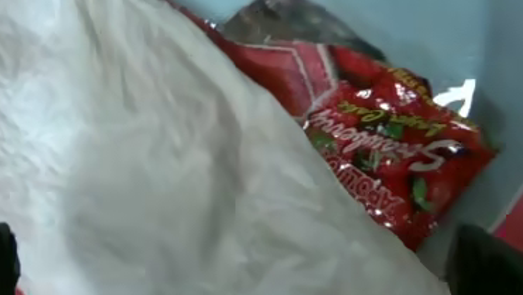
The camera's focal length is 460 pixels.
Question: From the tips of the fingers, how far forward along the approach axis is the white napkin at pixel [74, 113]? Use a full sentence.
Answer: Measured along the approach axis, the fingertips are short of the white napkin by 4.0 centimeters.

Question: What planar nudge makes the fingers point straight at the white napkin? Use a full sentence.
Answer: Lining up the fingers on the white napkin means moving them 4.4 centimeters to the left and 0.9 centimeters up.

